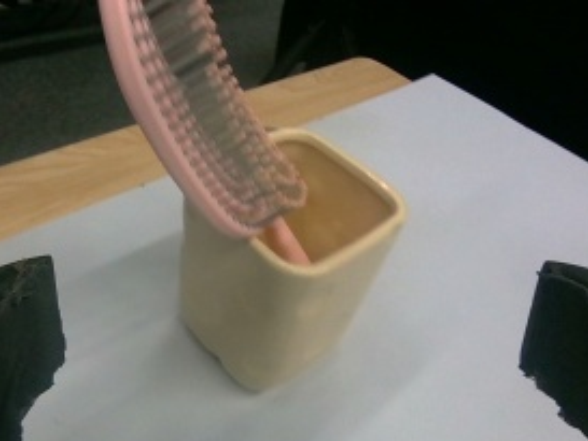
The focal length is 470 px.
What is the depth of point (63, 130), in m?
1.378
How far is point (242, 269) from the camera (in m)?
0.195
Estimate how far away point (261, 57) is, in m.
1.809
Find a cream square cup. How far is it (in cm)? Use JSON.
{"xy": [281, 291], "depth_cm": 18.6}
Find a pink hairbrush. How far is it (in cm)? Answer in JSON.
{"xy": [201, 119], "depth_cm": 14.7}
